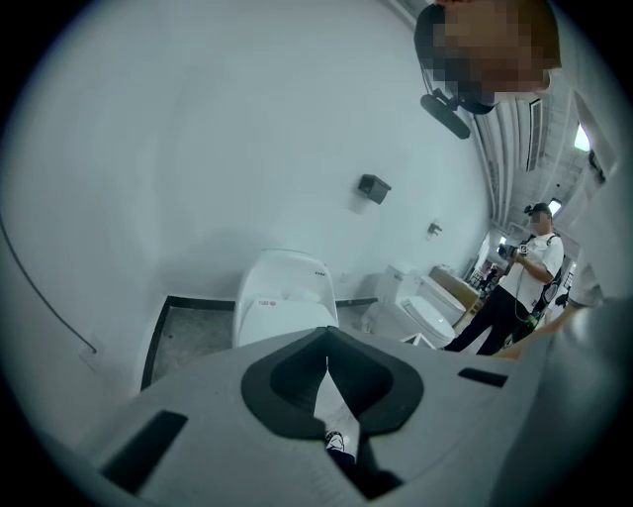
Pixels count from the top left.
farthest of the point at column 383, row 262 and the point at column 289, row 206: the point at column 383, row 262
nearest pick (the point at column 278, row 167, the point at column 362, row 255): the point at column 278, row 167
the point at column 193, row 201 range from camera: 55.0 cm
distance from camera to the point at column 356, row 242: 108.2 cm
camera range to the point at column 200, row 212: 58.7 cm
